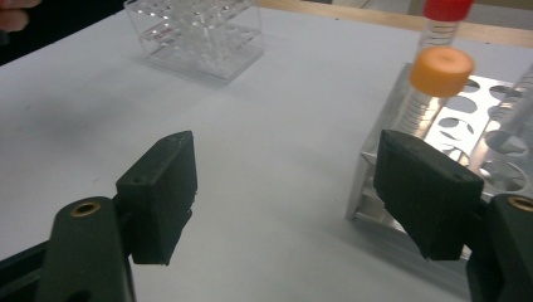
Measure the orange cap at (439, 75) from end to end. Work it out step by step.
Real size ≈ 2.0 cm
Edge pixels: (433, 96), (449, 48)
Size in the image = sqrt((449 - 433)^2 + (96 - 48)^2) = 51 px
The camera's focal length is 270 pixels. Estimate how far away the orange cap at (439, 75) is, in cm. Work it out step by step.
Depth = focal length * real size / size in the image = 270 * 2.0 / 51 = 10.6 cm
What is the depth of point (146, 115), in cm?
30.6
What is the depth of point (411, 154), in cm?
8.4
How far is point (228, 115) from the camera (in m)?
0.294
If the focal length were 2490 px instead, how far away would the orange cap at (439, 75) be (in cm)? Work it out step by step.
Depth = focal length * real size / size in the image = 2490 * 2.0 / 51 = 97.6 cm
